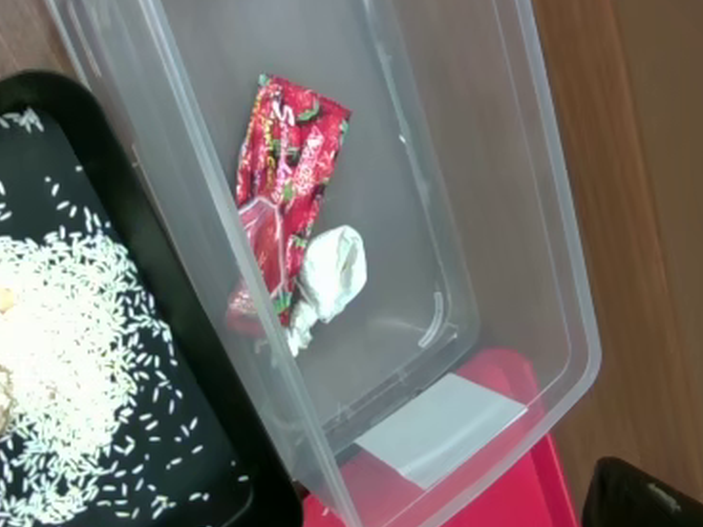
How far off is point 243,480 from whoever took this picture? Tell me briefly.
35.0 centimeters, roughly.
What's the distance to point 293,312 from the camera position? Tell me briefly.
Roughly 33.6 centimeters from the viewpoint.
checking depth order, point 184,323 or point 616,340 nearer the camera? Answer in a sentence.
That would be point 184,323.
